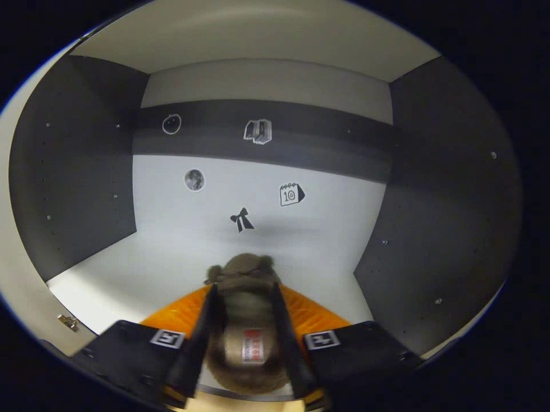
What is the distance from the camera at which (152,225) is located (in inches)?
12.96

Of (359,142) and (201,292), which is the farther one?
(359,142)

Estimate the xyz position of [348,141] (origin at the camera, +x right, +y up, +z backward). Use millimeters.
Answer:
(121, 117, -260)

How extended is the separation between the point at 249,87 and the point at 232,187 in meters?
0.20

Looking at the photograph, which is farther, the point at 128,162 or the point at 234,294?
the point at 128,162

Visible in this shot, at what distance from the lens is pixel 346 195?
0.941ft

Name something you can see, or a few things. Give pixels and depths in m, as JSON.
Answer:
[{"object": "shelf", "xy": [155, 274], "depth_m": 0.232}]

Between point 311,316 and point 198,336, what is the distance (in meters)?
0.07

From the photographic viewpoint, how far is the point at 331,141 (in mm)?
264

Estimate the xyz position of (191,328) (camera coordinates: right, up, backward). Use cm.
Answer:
(-4.1, -7.4, -6.9)

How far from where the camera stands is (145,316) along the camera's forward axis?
14.4 cm

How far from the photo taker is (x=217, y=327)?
0.323ft

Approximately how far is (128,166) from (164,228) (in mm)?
171

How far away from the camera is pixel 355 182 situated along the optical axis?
279 millimetres

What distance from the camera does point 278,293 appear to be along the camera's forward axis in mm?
132

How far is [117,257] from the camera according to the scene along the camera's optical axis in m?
0.23

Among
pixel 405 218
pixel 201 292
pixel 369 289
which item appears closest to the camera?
pixel 201 292

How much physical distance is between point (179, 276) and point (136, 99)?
15.87 inches
